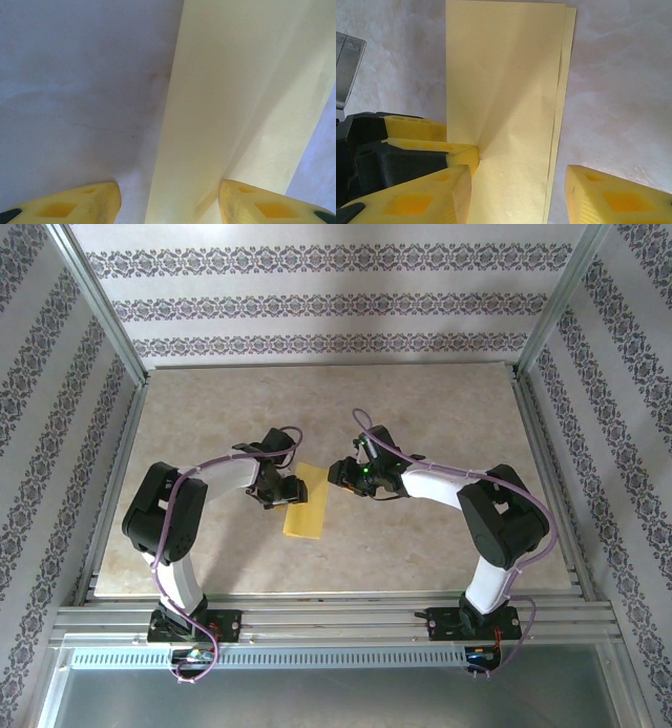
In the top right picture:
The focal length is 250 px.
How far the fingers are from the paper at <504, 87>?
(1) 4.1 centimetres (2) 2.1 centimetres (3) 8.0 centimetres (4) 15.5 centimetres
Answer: 3
